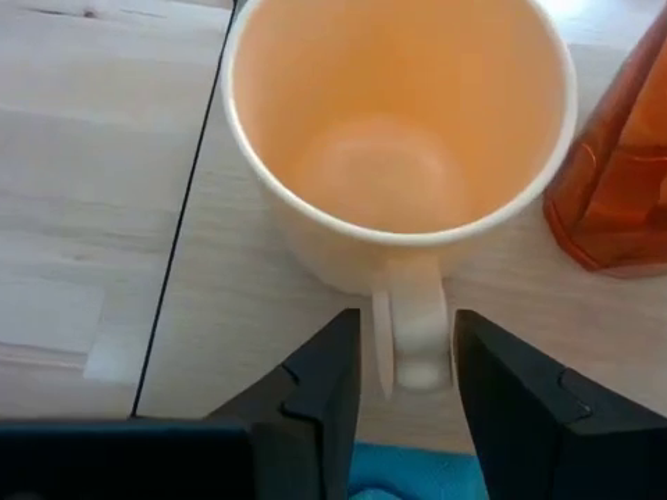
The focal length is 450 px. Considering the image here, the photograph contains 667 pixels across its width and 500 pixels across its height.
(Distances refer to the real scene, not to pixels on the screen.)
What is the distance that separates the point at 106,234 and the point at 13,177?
60 millimetres

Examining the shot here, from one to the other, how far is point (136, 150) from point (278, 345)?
0.471 ft

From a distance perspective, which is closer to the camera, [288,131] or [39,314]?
[288,131]

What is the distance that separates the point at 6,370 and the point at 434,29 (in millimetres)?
236

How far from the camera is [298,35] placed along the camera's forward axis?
0.123 m

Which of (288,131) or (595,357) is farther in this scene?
(595,357)

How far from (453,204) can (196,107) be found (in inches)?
6.68

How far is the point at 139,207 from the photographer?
0.801 ft

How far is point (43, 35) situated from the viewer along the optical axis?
0.273 meters

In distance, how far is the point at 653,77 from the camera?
0.105m

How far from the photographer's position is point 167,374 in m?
0.179

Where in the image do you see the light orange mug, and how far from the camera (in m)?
(399, 154), 0.171 m

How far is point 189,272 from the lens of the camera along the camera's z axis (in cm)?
19.1

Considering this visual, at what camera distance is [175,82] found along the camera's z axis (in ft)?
0.871

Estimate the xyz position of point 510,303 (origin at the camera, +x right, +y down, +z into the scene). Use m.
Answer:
(0.076, 0.023, 0.186)

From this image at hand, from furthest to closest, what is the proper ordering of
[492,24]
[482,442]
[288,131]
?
[288,131] → [492,24] → [482,442]

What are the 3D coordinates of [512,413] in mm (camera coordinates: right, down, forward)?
(30, 27, 72)

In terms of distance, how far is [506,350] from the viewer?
8.0 cm
